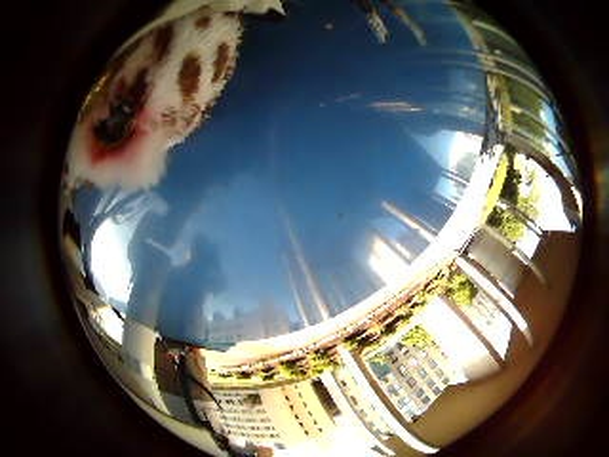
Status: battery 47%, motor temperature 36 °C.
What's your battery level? It's at 47%.
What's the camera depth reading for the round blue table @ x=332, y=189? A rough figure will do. 4 inches
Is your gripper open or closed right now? I can't tell, because I can't clearly make out my gripper's fingers in this view.
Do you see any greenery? Yes, there is some.
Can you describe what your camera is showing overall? I see a round, strongly curved view with black around it, mostly filled by a shiny blue surface with reflections. A white, brown-spotted thing with a dark and reddish patch is at the upper left. Buildings and greenery in bright light appear along the lower and right parts.
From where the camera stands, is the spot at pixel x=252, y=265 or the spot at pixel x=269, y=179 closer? The spot at pixel x=269, y=179
